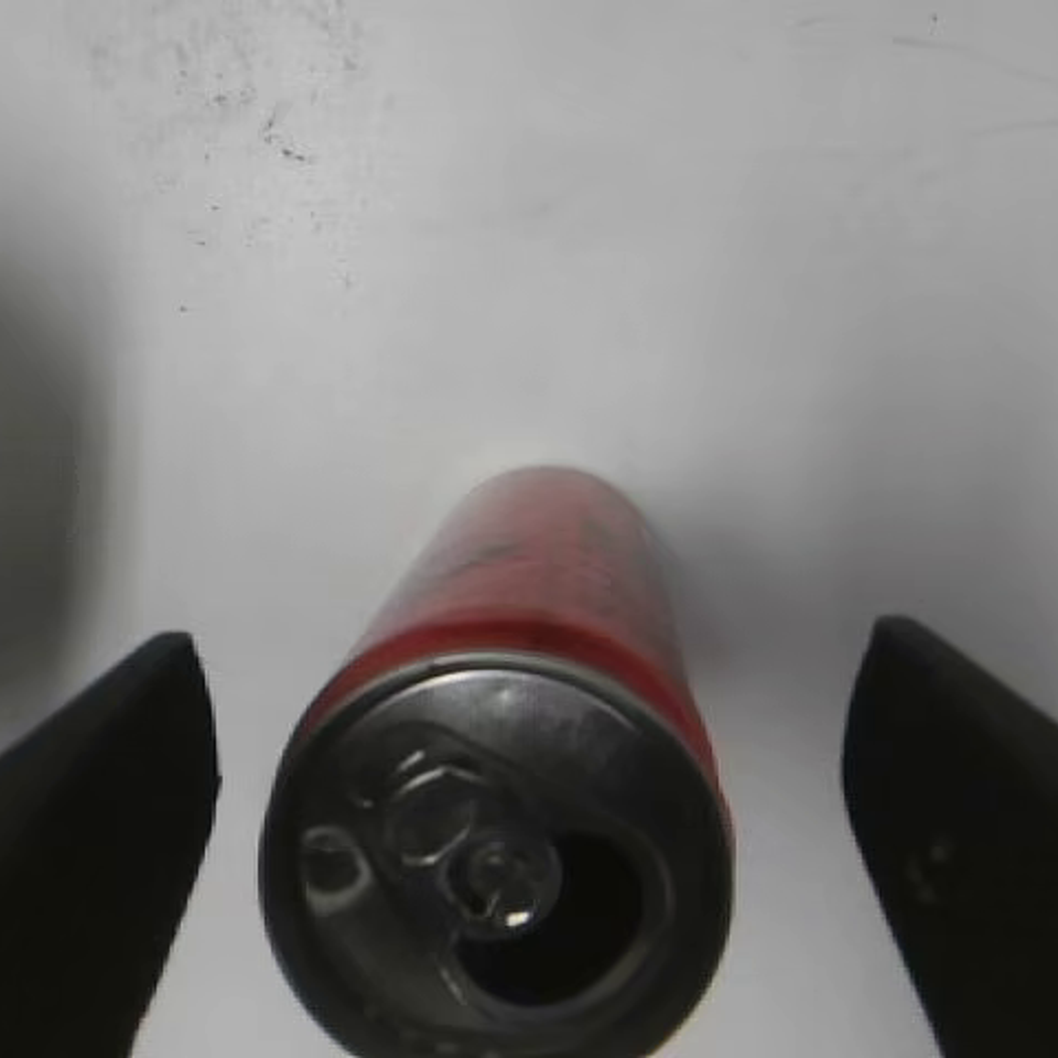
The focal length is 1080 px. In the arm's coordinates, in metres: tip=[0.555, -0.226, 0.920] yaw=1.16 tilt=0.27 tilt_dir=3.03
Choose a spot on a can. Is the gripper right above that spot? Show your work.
Can: pixel (499, 836)
Spot straight below the gripper: (534, 715)
Offset right in the picture ≈ -0.002 m
Offset up in the picture ≈ -0.007 m
Picture right, in the arm's axes = (cos(yaw), sin(yaw)) = (cos(1.16), sin(1.16)) = (0.399, 0.917)
Picture up, in the arm's axes = (-sin(yaw), cos(yaw)) = (-0.917, 0.399)
Move = offset right * picture right + offset up * picture up = -0.002 * (0.399, 0.917) + (-0.007) * (-0.917, 0.399) = (0.006, -0.005) m
Goal = tip + move = (0.555, -0.226) + (0.006, -0.005) = (0.561, -0.231) m
Distance to move = sqrt(0.006^2 + (-0.005)^2) = 0.008 m
Lined up (within 0.02 m)? 0.008 < 0.02, so yes
